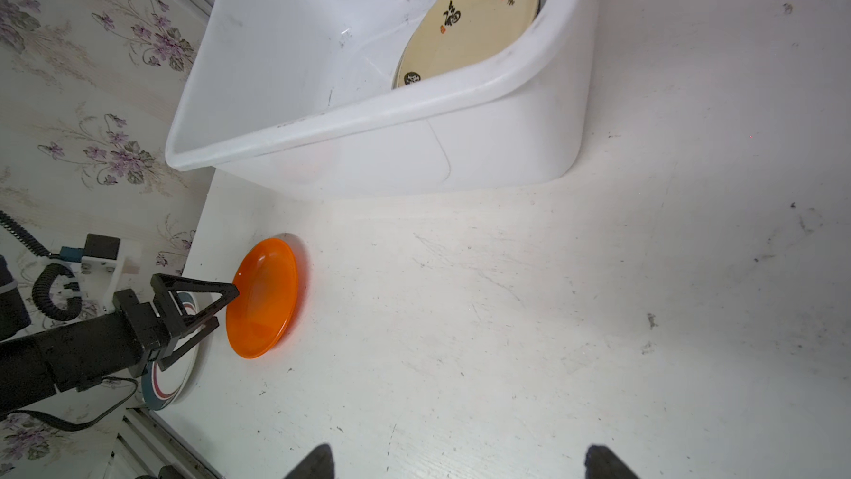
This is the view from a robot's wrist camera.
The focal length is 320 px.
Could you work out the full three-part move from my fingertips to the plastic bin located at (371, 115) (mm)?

left 48 / up 85 / forward 136

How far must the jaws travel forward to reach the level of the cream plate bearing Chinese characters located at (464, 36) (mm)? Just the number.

307

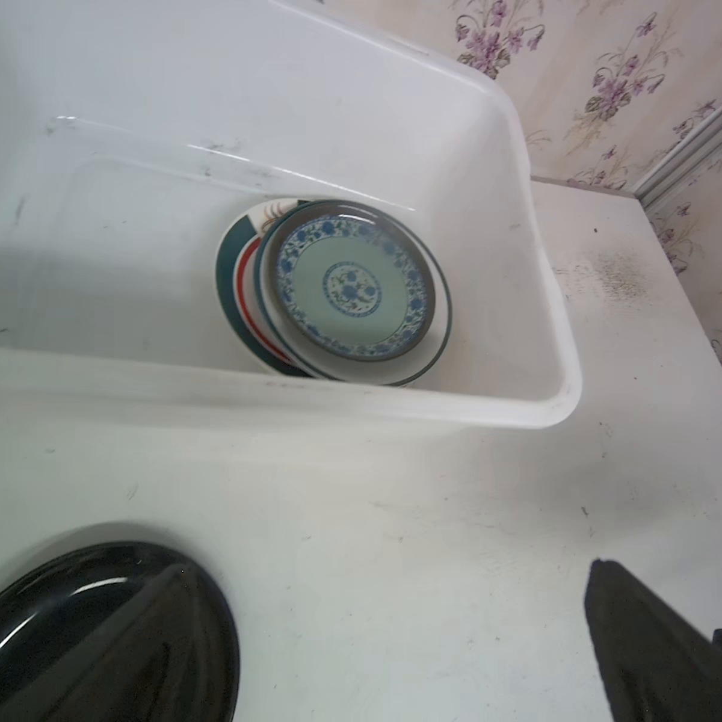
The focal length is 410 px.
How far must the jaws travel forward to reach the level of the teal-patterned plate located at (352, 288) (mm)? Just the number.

300

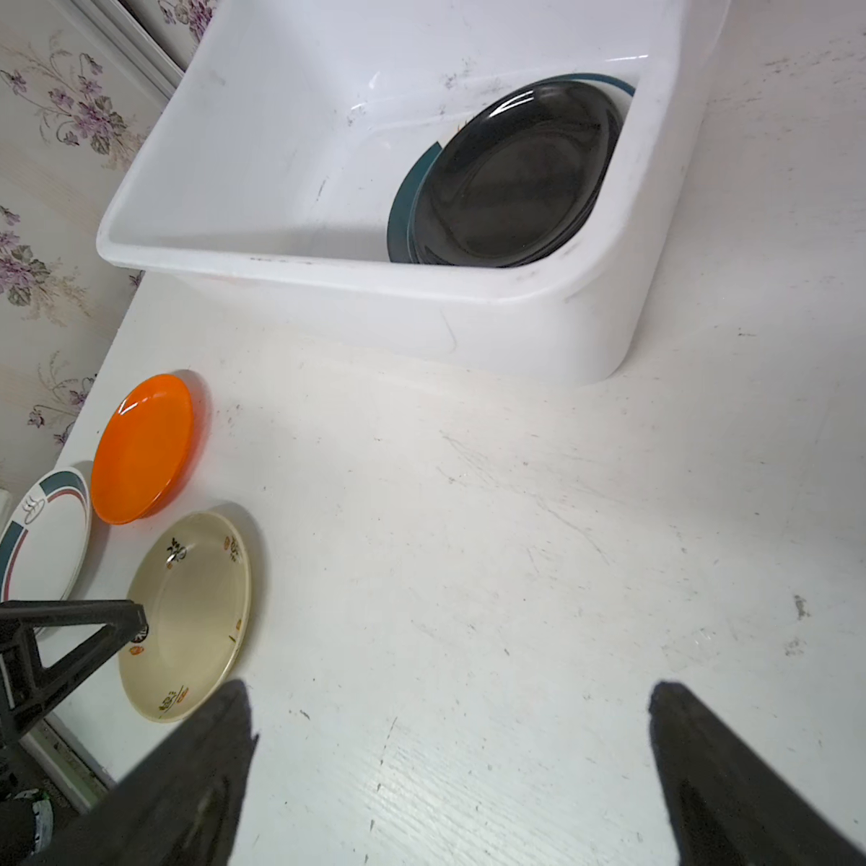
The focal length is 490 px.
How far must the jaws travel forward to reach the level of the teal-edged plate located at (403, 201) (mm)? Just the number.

367

